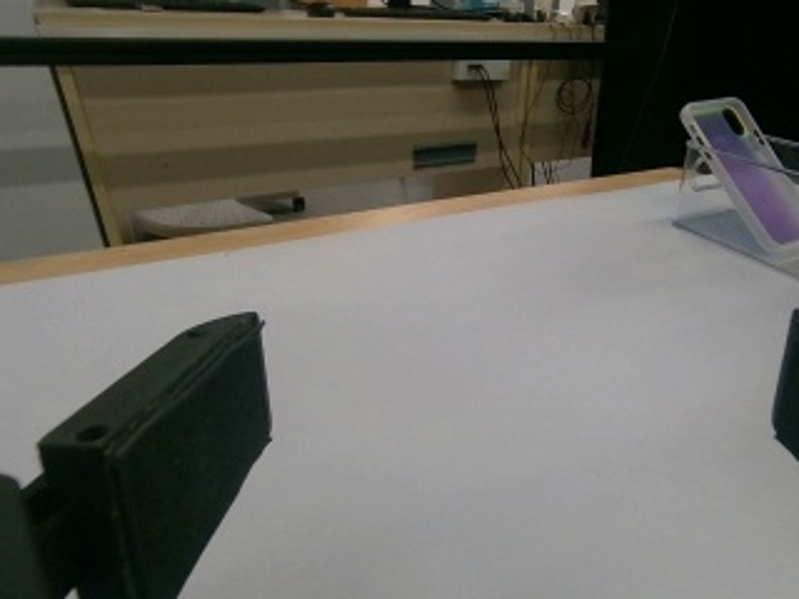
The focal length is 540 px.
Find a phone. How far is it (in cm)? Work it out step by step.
Pixel: (735, 150)
Edge pixels: (704, 100), (798, 250)
Apparent size = √((798 − 704)² + (250 − 100)²) = 177 px
True size ≈ 15.2 cm
Distance from the camera = focal length × true size ÷ apparent size = 540 × 15.2 ÷ 177 = 46.4 cm
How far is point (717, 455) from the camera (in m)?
0.231
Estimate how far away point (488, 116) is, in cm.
161.1
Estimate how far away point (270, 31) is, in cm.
124.7
